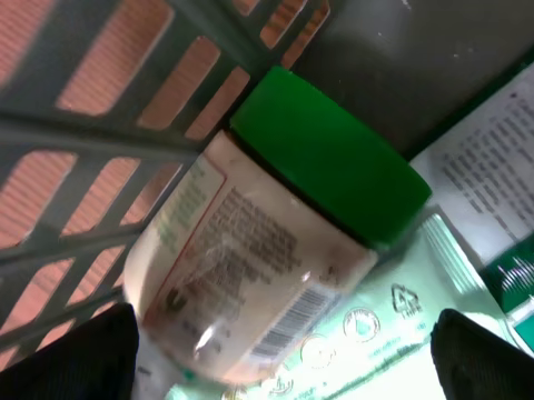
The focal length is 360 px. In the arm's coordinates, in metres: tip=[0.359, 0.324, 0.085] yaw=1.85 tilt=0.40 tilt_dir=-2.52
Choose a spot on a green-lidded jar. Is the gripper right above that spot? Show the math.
Green-lidded jar: at (298, 196)
Going straight down, the gripper lands at: (286, 320)
Gap right in the image ≈ 0.003 m
Gap up in the image ≈ 0.035 m
Image right, in the arm's axes = (cos(yaw), sin(yaw)) = (cos(1.85), sin(1.85)) = (-0.276, 0.961)
Image up, in the arm's axes = (-sin(yaw), cos(yaw)) = (-0.961, -0.276)
Move = gap right × image right + gap up × image up = 0.003 × (-0.276, 0.961) + 0.035 × (-0.961, -0.276) = (-0.034, -0.007) m
Target = tip + move = (0.359, 0.324) + (-0.034, -0.007) = (0.325, 0.317) m
Distance to move = √((-0.034)² + (-0.007)²) = 0.035 m
Lined up (within 0.02 m)? 0.035 ≥ 0.02, so no
